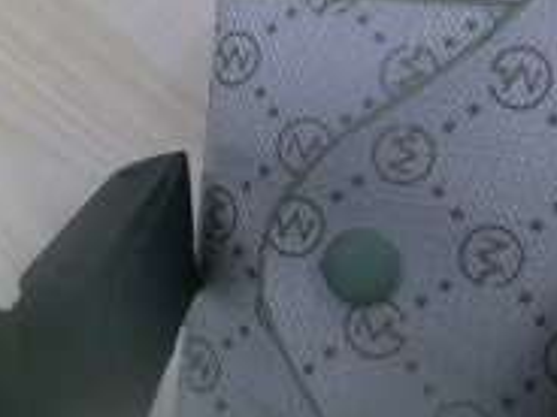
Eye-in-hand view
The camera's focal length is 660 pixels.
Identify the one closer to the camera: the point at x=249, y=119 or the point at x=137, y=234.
The point at x=137, y=234.
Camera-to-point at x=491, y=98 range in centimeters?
8.6 centimeters.
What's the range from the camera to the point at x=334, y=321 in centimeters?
9.2 centimeters.
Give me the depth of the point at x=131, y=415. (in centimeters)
7.6 centimeters.
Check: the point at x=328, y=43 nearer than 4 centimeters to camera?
No.
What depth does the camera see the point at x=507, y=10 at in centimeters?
8.6 centimeters.
